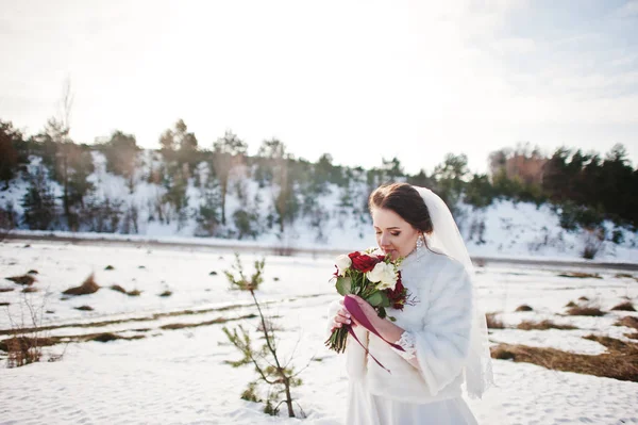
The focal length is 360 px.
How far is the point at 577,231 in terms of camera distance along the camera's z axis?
25500 millimetres

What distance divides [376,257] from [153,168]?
109ft

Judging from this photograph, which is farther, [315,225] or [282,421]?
[315,225]

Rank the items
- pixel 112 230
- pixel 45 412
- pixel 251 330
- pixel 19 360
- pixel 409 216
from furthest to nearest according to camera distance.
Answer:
pixel 112 230 → pixel 251 330 → pixel 19 360 → pixel 45 412 → pixel 409 216

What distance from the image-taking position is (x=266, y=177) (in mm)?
31984

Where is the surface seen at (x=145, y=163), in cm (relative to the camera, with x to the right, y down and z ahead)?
(-1541, -434, 3170)

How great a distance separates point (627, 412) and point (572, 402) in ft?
1.76

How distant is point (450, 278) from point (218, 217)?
85.9 ft

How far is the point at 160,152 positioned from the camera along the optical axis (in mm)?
33188

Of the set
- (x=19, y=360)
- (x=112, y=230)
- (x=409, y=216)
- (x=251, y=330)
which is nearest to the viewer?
(x=409, y=216)

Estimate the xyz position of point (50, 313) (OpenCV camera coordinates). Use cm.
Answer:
(-614, 231, 818)

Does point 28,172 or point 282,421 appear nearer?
point 282,421

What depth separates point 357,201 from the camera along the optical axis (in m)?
29.6

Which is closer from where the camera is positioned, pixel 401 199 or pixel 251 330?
pixel 401 199

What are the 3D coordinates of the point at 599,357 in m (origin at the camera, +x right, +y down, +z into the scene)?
(4.72, 2.44, 6.02)

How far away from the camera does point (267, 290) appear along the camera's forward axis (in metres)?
11.8

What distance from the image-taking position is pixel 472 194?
92.9 ft

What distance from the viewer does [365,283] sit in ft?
6.23

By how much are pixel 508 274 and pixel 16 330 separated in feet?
50.4

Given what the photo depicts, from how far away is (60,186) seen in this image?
2730 cm

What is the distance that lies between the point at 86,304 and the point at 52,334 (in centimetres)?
244

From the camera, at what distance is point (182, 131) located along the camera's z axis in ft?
108

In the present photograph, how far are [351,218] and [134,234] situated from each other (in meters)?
15.5
